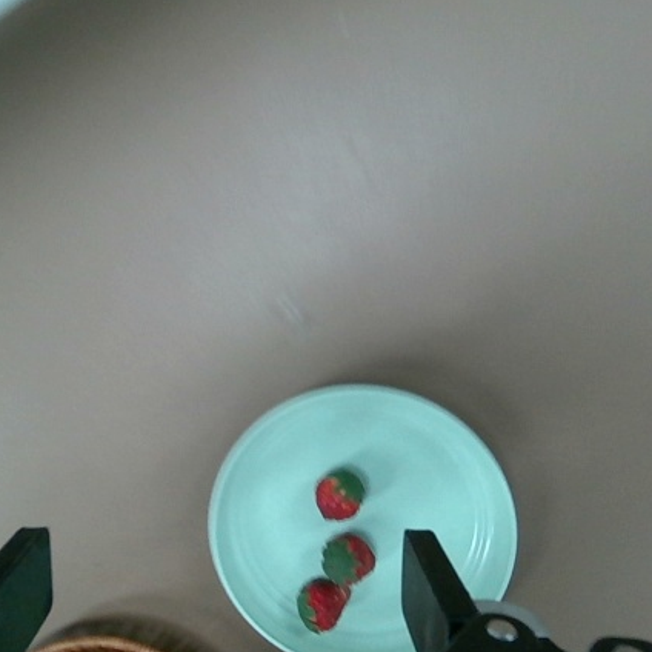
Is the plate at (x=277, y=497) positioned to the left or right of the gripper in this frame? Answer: Looks like right.
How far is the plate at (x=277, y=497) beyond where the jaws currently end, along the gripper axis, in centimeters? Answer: The plate at (x=277, y=497) is 24.1 cm ahead.
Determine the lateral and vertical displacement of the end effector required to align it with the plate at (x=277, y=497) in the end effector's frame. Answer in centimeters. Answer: Move the gripper 1.8 cm to the right and 8.4 cm down.
